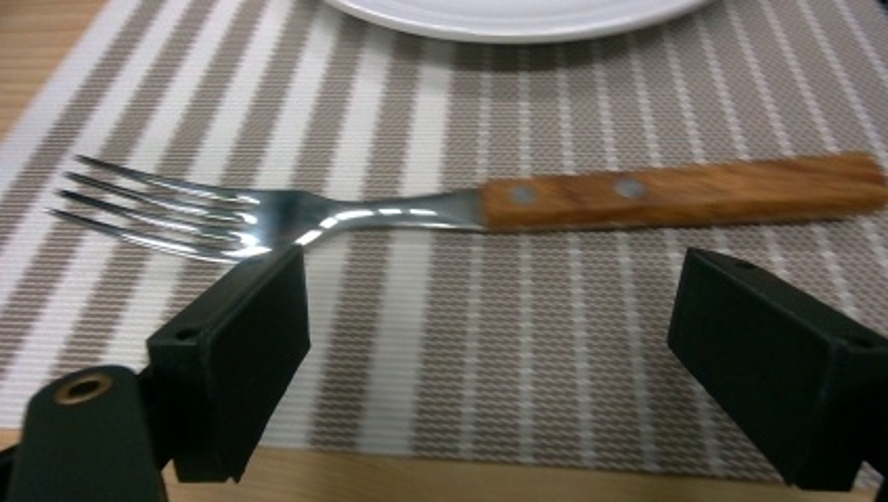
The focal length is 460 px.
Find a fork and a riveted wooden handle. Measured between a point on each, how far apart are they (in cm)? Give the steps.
Fork: at (229, 224), depth: about 12.9 cm
Riveted wooden handle: at (828, 185), depth: about 10.9 cm
Gap across the image: about 15.4 cm
Depth gap = 12.9 - 10.9 = 2.0 cm
Distance = sqrt(gap across the image^2 + depth gap^2) = sqrt(15.4^2 + 2.0^2) = 15.5 cm
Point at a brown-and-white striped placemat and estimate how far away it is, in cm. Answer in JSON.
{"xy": [491, 358], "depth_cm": 10.6}
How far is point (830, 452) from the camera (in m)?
0.062
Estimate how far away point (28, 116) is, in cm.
15.9
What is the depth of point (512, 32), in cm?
13.6
